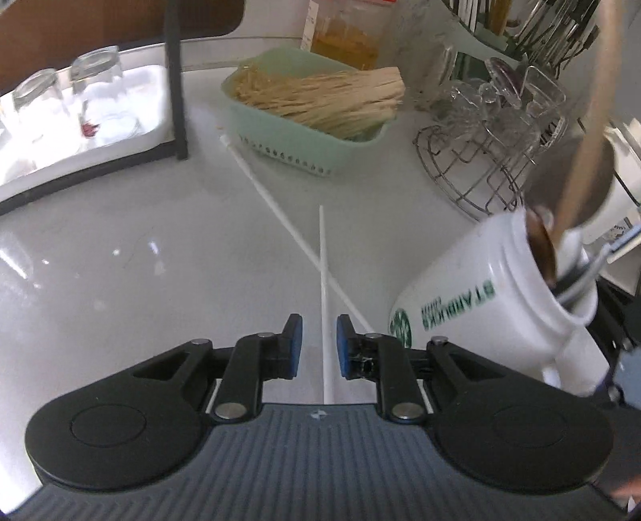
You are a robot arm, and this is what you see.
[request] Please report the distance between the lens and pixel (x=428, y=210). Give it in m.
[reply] 0.276
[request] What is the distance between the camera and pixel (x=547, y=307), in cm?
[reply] 10.0
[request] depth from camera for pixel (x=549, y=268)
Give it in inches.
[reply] 4.0
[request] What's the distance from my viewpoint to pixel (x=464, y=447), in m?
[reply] 0.044
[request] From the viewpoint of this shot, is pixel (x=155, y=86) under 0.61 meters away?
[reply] yep
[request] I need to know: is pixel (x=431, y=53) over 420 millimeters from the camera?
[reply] nope
